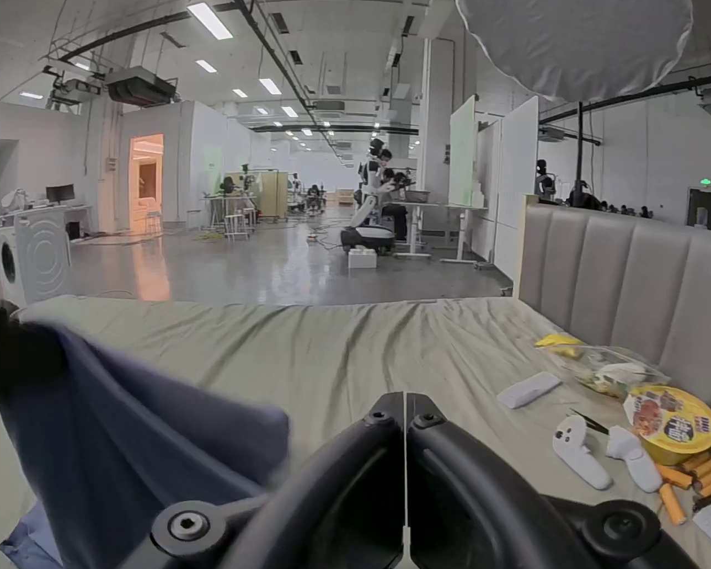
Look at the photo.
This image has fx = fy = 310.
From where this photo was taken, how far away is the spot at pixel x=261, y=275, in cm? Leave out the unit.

335.4

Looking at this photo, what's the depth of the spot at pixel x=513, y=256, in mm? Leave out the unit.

2669

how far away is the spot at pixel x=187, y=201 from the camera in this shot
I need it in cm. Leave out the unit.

603.5

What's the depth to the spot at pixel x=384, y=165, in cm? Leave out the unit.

382.2

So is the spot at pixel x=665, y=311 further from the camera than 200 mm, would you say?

yes

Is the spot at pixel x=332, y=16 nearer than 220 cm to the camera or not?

no

